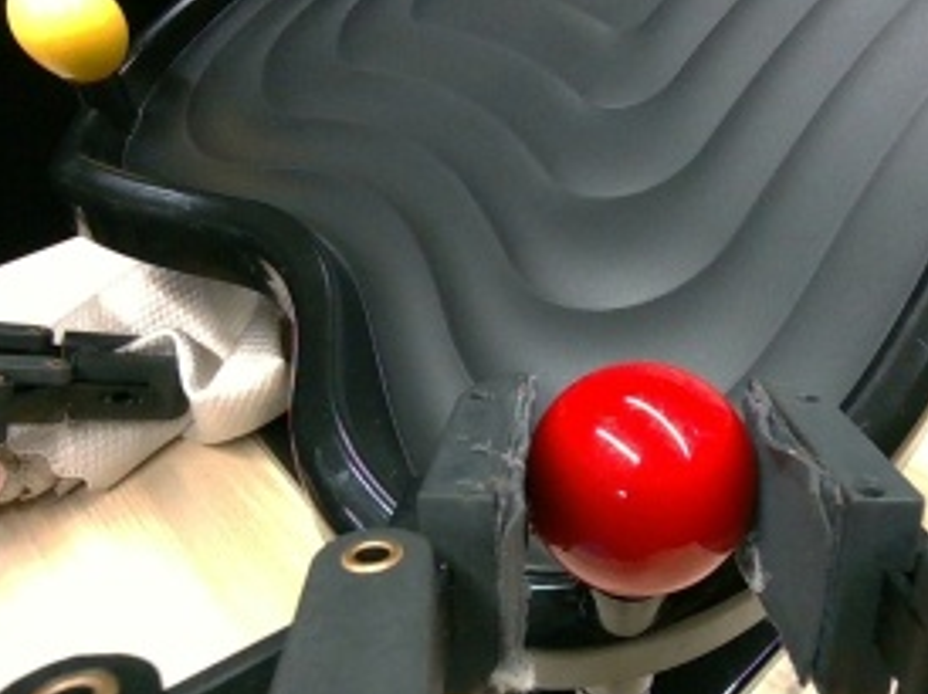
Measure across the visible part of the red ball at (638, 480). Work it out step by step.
True size: about 2.9 cm
Edge pixels: (553, 552), (730, 403)
Size in pixels = sqrt((730 - 553)^2 + (552 - 403)^2) = 231 px
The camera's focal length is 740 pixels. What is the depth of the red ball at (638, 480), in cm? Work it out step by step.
Distance = focal length * true size / size in pixels = 740 * 2.9 / 231 = 9.3 cm
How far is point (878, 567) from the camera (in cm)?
7.2
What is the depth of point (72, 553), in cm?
25.0
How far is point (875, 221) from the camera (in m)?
0.141
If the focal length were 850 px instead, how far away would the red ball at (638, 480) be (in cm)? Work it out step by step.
Distance = focal length * true size / size in pixels = 850 * 2.9 / 231 = 10.7 cm
